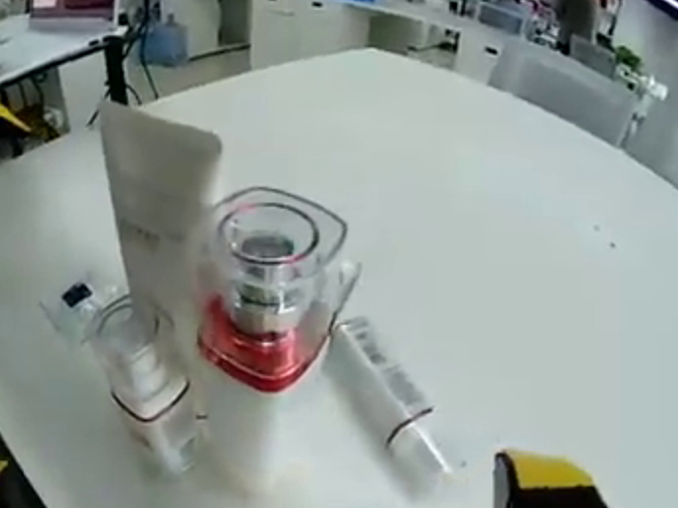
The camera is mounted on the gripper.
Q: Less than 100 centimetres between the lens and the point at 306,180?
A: Yes
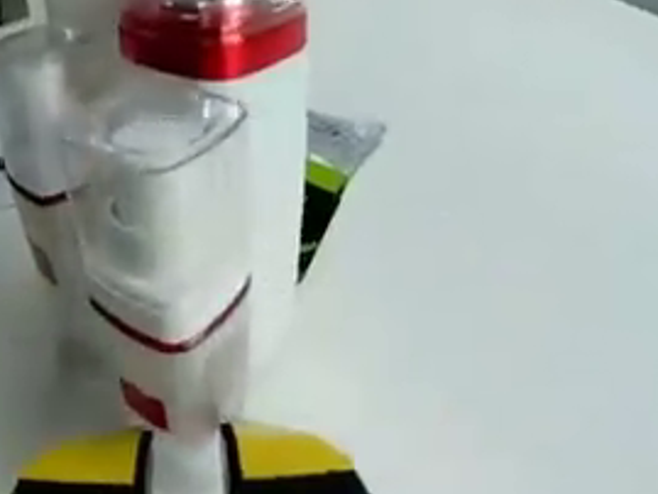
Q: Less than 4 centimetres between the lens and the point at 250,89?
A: No
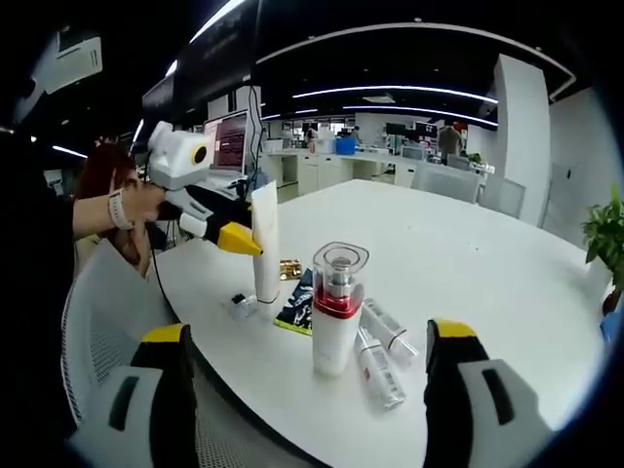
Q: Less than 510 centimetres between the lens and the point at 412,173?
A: Yes
